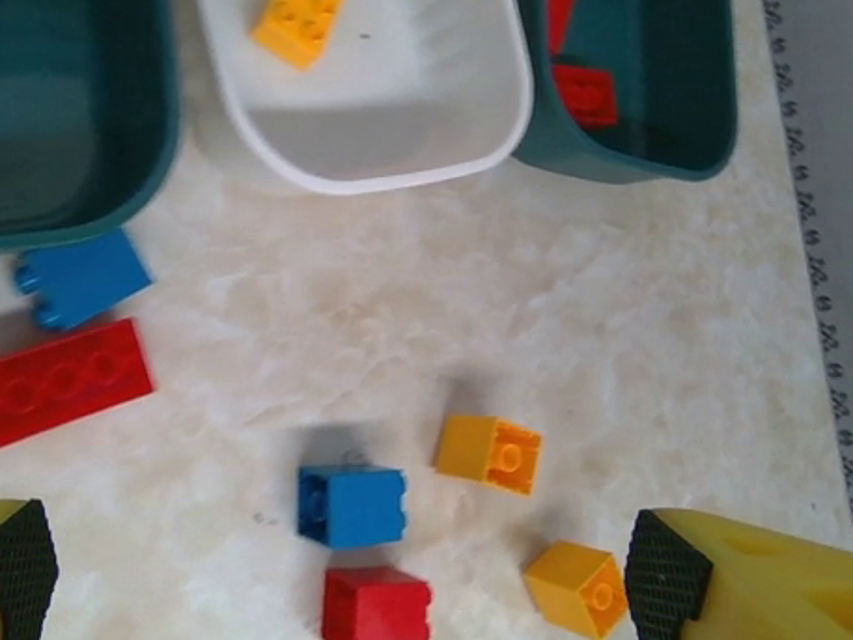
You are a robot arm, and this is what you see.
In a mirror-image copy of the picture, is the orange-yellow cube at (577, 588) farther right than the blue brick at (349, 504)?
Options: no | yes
no
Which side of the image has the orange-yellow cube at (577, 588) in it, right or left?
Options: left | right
right
